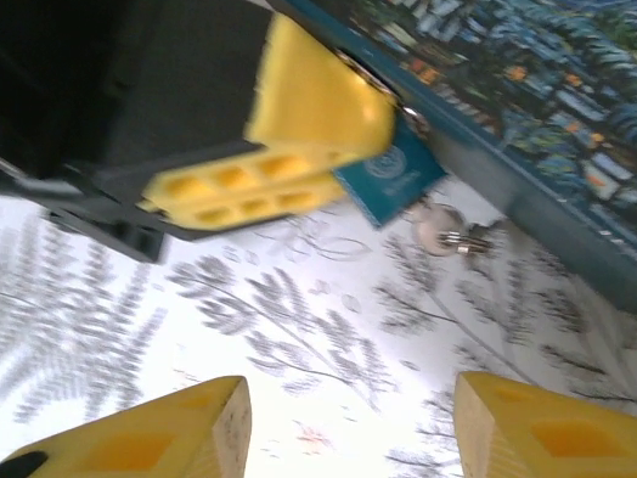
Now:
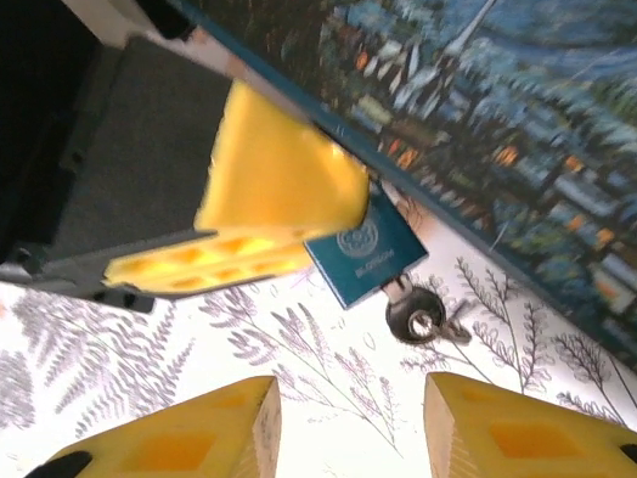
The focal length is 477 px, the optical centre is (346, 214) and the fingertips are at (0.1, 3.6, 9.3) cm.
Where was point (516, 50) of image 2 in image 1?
out of view
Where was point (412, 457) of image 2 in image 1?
[395, 418]
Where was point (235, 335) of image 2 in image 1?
[206, 303]
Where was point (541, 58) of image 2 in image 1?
out of view
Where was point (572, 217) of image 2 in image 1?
[570, 123]
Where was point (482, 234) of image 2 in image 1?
[491, 138]
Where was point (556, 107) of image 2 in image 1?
[561, 33]
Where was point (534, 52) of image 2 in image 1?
out of view
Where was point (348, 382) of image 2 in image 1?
[328, 346]
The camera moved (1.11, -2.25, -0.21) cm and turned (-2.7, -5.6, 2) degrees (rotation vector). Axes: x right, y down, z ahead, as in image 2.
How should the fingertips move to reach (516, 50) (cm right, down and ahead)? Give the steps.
Same point in image 1: out of view, so can't triangulate
Depth ≈ 8.7 cm
Right of the camera = (x - centre x) × depth / focal length = (516 - 346) × 8.7 / 477 = 3.1 cm
Down from the camera = (y - centre y) × depth / focal length = (50 - 214) × 8.7 / 477 = -3.0 cm
From the fingertips = (right, down, depth) - fingertips = (3.1, -3.0, 8.7) - (0.1, 3.6, 9.3) = (3.0, -6.6, -0.6) cm
Between the fingers? no
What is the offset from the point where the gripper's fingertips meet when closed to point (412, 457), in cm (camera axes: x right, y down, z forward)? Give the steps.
Same point in image 1: (395, 418)
Lens distortion: small
Corrected for the turn = (395, 418) rotated by (2.7, 5.6, -2) degrees = (448, 392)
Shift in y = 392 - 457 = -65 px
Pixels from centre = 392 - 214 = 178 px
Depth = (focal length × move down - pixels from centre × move ahead) / shift = (477 × (-2.25) - 178 × (-0.21)) / (-65) = (-1073.25 - (-37.38)) / (-65) = -1035.87 / (-65) = 15.9 cm
Right of the camera = (x - centre x) × depth / focal length = (412 - 346) × 15.9 / 477 = 2.2 cm
Down from the camera = (y - centre y) × depth / focal length = (457 - 214) × 15.9 / 477 = 8.1 cm
From the fingertips = (right, down, depth) - fingertips = (2.2, 8.1, 15.9) - (0.1, 3.6, 9.3) = (2.1, 4.5, 6.6) cm
Between the fingers? no
